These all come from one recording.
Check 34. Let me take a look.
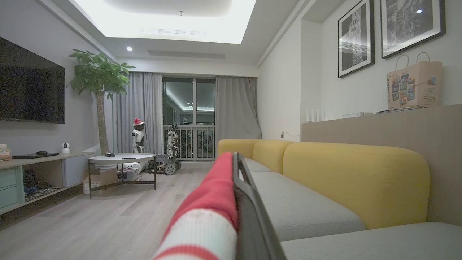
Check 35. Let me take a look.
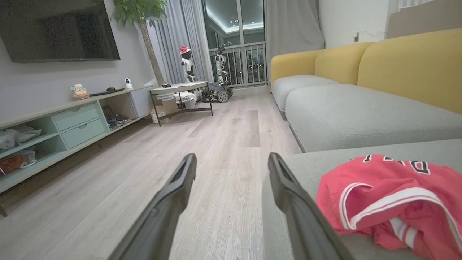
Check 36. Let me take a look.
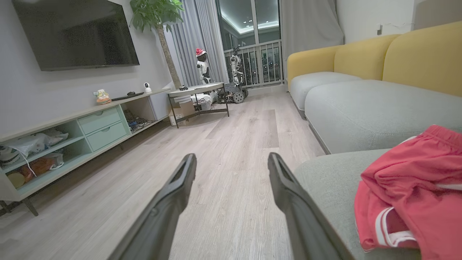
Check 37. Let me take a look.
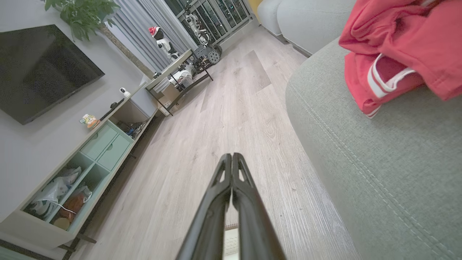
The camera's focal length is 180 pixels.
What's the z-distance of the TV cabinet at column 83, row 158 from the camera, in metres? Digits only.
1.46
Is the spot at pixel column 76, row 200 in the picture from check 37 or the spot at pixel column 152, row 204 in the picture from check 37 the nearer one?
spot at pixel column 152, row 204 in the picture from check 37
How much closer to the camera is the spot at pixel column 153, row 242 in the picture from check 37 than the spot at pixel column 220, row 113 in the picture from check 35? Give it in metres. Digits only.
1.75
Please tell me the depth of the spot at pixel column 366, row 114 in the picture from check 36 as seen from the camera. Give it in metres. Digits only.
0.76
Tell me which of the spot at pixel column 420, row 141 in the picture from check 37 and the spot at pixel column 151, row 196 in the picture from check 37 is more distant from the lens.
spot at pixel column 151, row 196 in the picture from check 37
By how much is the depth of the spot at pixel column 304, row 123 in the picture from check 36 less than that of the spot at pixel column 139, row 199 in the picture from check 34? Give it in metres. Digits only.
0.33
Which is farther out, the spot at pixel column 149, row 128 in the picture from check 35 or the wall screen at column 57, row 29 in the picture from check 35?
spot at pixel column 149, row 128 in the picture from check 35
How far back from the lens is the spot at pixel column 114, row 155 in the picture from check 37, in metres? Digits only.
1.66
